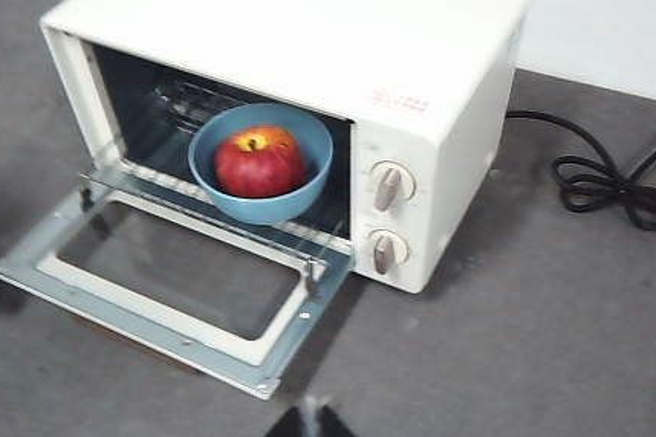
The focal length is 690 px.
In this picture, how far from the camera is the apple? In m, please. A rough figure will do.
Answer: approximately 0.55 meters
Planning a pinch grasp on the apple: how wide is it? In m, please. A rough figure will do.
Answer: approximately 0.07 meters
